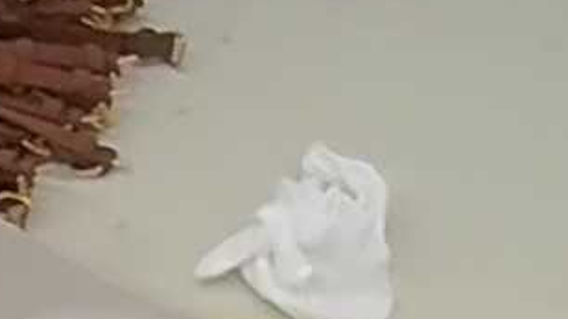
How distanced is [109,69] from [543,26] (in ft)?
0.94

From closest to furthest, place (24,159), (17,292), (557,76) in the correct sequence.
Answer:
(17,292) < (24,159) < (557,76)

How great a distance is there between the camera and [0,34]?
73.2cm

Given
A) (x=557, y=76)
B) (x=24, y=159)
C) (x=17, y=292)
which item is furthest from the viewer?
(x=557, y=76)

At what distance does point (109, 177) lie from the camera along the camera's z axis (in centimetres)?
68.9

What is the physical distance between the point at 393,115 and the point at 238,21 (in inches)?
5.81

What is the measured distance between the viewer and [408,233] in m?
0.65

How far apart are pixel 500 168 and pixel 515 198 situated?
0.086 feet

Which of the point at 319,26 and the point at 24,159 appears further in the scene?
the point at 319,26

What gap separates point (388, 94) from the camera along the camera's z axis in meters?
0.75

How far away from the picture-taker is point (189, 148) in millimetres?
712

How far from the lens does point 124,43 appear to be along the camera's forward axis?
2.508 ft

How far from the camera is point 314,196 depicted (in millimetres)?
622

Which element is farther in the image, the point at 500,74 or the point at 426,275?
the point at 500,74

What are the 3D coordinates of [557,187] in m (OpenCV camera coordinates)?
(0.152, 0.015, 0.675)

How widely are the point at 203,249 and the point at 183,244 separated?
12mm

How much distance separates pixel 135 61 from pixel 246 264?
0.20 metres

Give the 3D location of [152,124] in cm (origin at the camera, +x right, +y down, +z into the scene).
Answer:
(-7.9, -2.1, 73.0)

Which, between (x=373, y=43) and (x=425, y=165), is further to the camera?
(x=373, y=43)

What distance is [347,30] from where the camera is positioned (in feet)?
2.65

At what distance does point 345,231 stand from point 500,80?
0.667 feet

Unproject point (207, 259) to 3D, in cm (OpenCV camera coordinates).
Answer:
(-3.9, 5.0, 61.4)

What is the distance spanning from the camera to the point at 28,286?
56.7 centimetres
